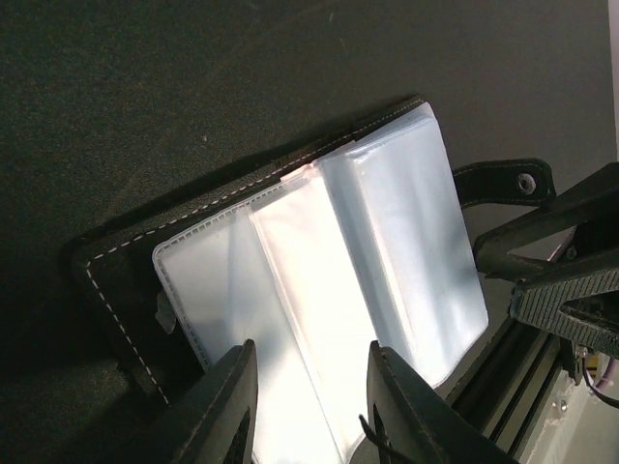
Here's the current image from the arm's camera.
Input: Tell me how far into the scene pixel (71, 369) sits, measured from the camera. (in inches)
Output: 3.2 in
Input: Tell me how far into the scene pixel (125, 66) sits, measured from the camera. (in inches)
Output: 3.5 in
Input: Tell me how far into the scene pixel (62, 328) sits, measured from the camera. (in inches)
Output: 3.1 in
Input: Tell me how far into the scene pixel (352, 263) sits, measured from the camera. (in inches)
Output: 5.0 in
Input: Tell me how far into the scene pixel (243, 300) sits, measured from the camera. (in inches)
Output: 3.9 in
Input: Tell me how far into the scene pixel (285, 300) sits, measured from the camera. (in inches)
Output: 4.3 in
